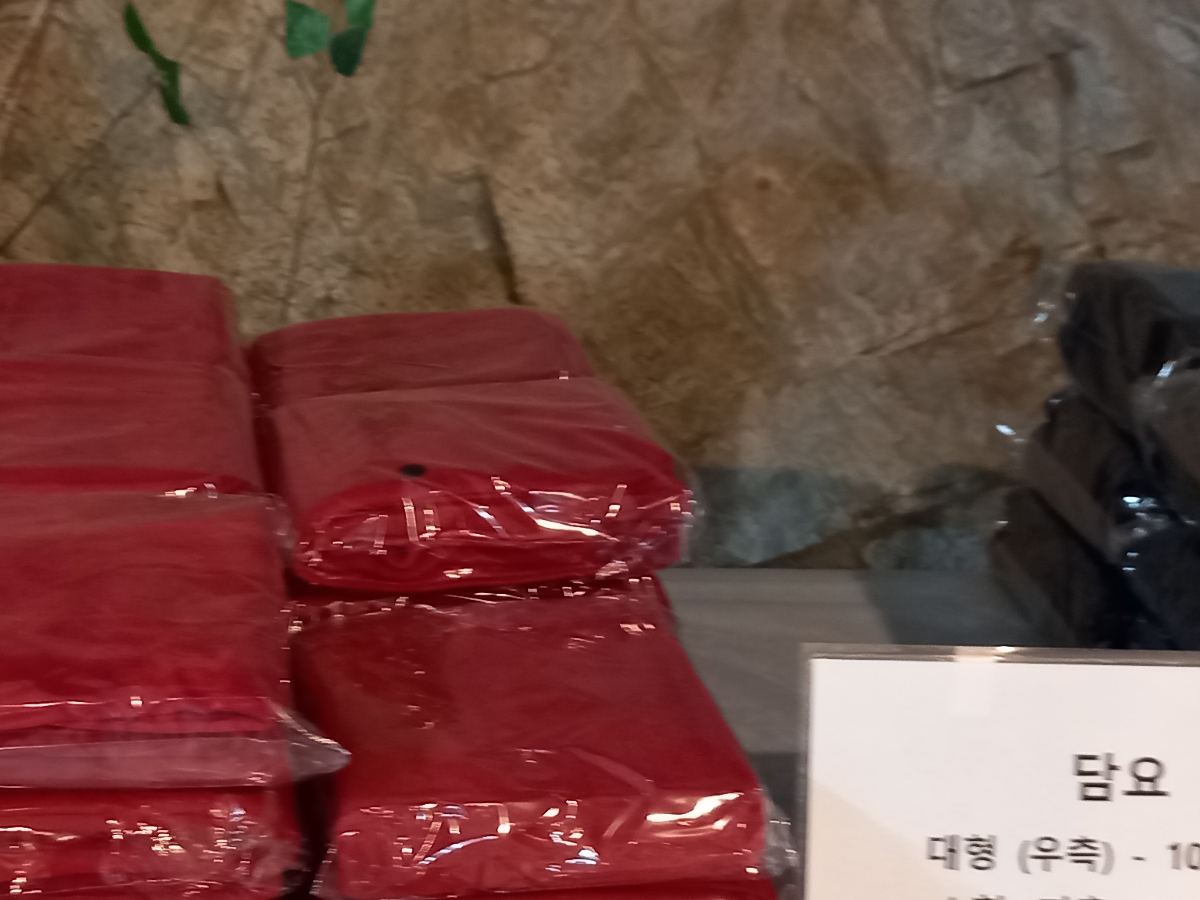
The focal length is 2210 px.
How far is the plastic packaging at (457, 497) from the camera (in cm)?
123.9
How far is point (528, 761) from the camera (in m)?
1.03
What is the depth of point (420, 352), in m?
1.41
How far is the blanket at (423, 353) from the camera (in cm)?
143.3
